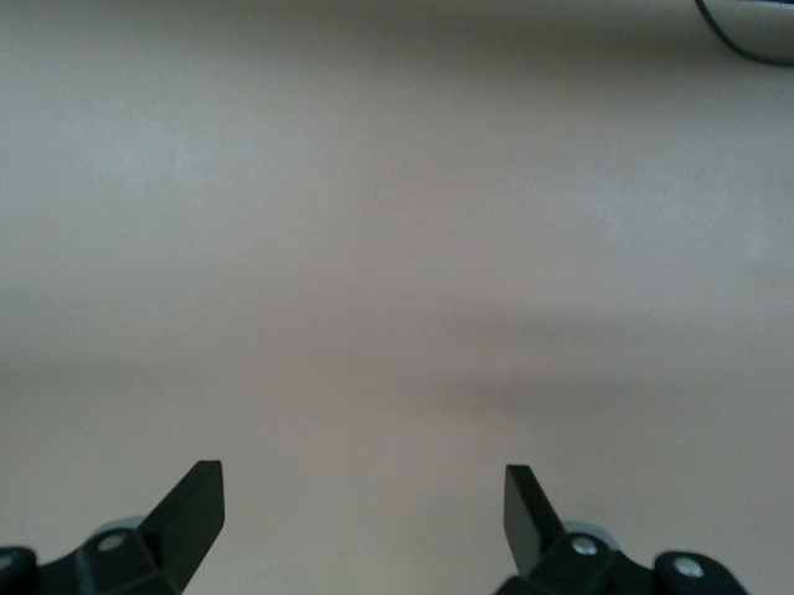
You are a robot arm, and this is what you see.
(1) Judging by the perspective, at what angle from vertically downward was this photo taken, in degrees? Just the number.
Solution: 9
